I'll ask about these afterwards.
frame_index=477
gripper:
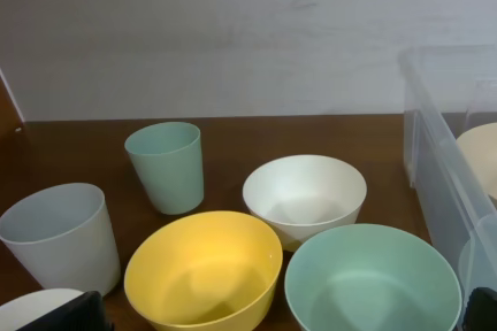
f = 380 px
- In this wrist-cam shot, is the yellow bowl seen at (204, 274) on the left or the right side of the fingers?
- left
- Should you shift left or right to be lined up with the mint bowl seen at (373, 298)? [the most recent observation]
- right
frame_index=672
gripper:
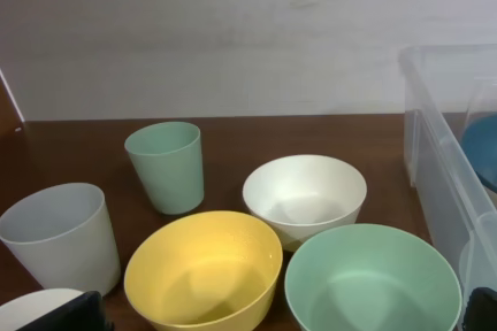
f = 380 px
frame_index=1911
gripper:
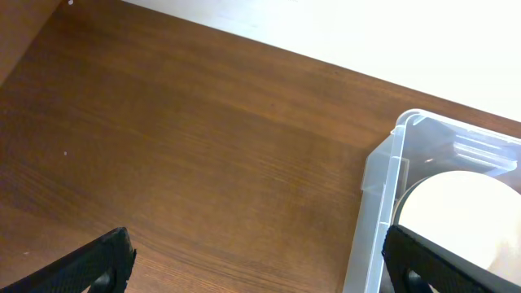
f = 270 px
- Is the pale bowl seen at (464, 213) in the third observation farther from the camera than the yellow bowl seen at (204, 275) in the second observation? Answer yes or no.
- yes
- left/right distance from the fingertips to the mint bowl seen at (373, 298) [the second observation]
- 6.6 centimetres to the right
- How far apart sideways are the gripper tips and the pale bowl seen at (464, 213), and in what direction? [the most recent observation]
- 31.1 centimetres to the right
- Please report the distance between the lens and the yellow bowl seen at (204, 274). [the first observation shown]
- 31.1 centimetres
